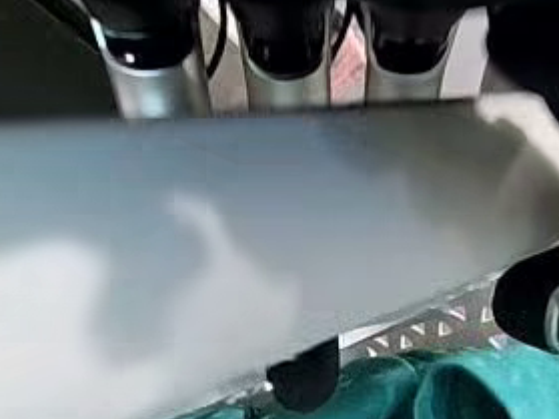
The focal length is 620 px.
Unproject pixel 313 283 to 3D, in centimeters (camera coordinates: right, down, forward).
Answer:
(0.5, 1.1, 9.1)

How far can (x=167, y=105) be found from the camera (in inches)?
4.23

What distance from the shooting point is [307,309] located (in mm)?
90

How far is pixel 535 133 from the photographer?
114mm

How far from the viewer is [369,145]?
0.096m

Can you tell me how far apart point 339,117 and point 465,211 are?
0.027 m

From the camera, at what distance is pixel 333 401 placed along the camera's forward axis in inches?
5.80

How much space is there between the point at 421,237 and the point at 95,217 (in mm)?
48

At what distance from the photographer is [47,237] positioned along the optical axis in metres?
0.076

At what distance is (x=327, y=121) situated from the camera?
0.094m

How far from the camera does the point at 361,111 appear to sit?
0.097 metres

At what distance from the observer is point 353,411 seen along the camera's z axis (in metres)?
0.146

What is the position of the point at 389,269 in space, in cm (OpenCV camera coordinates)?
(1.7, 0.9, 9.7)

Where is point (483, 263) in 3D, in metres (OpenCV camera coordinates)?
(0.035, 0.009, 0.105)

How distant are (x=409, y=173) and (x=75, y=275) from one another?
51 mm

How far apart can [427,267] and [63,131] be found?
0.055 metres
